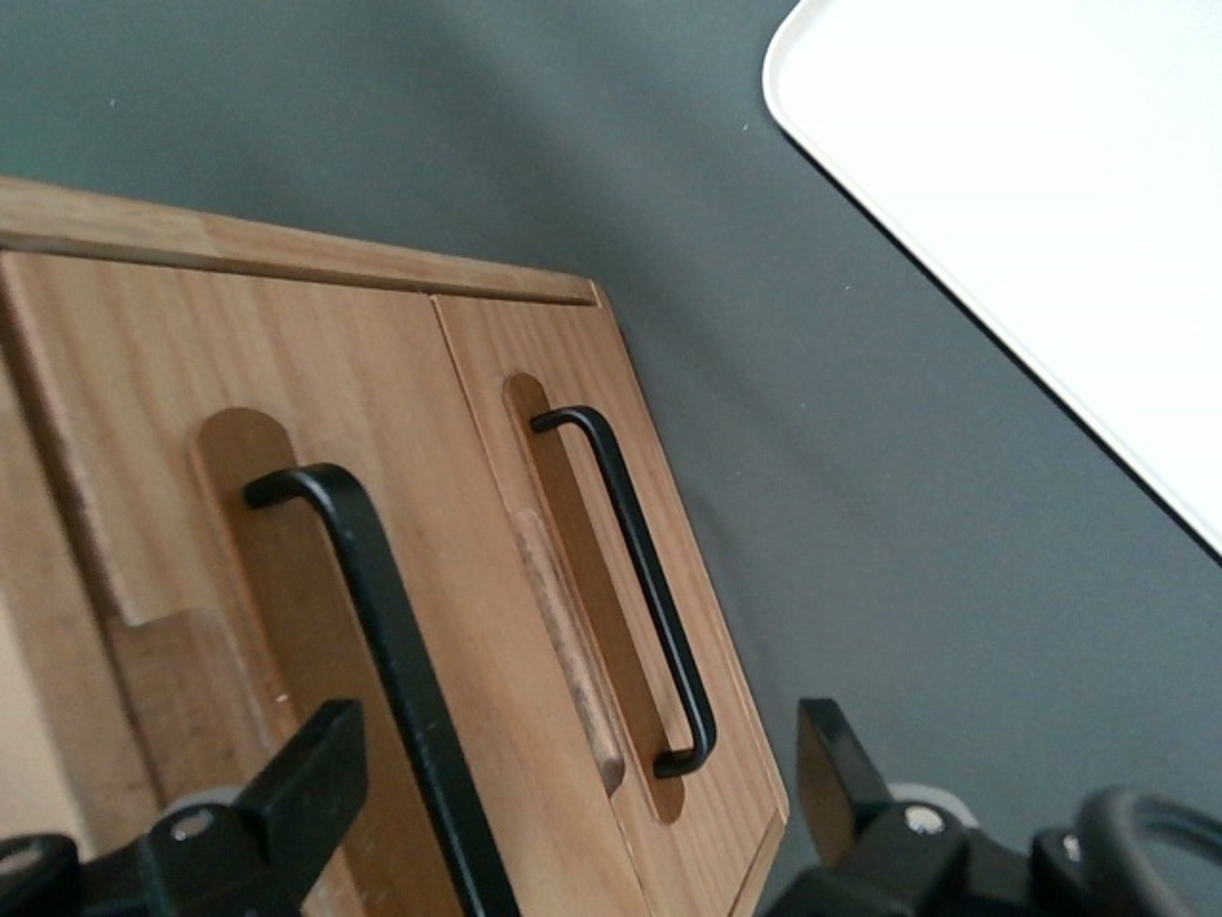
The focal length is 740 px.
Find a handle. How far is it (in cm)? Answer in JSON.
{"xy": [329, 488], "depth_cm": 17.7}
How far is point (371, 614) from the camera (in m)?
0.174
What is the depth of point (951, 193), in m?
0.354
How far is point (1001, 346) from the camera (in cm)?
36.1
